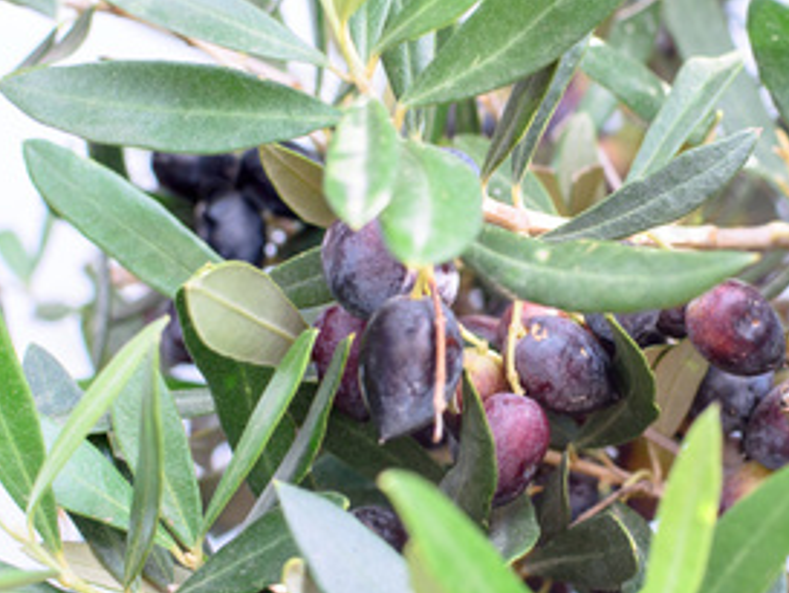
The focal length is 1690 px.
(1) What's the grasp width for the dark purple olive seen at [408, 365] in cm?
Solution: Approx. 1.5 cm.
